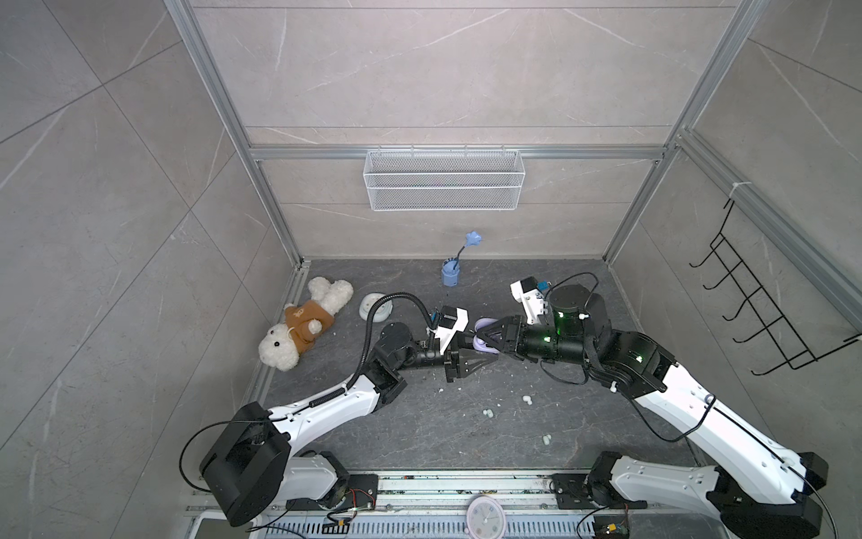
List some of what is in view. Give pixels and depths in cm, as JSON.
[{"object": "white wire mesh basket", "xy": [416, 185], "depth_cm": 89.9}, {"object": "white plush bear toy", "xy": [330, 297], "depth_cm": 98.6}, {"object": "black wire hook rack", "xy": [737, 273], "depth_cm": 74.0}, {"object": "blue cup holder", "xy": [451, 267], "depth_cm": 108.8}]
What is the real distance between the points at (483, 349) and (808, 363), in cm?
56.3
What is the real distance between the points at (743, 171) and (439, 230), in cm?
81.3
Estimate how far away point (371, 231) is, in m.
1.17
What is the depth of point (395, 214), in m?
1.12
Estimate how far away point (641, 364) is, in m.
0.43
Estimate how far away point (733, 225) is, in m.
0.77
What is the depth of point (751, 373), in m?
0.64
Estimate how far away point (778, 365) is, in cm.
61.9
